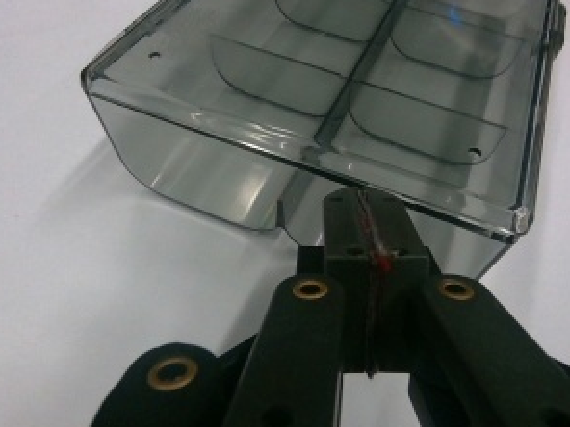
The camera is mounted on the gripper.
What depth would a depth sensor at the camera report for the spot at pixel 280,152? Tell me briefly. Looks like 0.10m.
What depth would a depth sensor at the camera report for the spot at pixel 551,141? Tell me briefly. Looks like 0.17m.
What depth would a depth sensor at the camera report for the spot at pixel 551,295? Tell me briefly. Looks like 0.13m.
